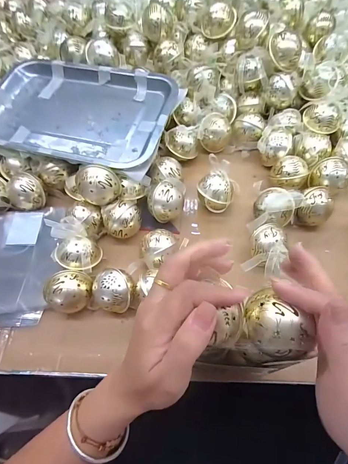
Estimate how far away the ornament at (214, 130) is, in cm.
47.3
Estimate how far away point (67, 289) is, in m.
0.332
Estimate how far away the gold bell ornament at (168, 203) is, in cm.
41.1
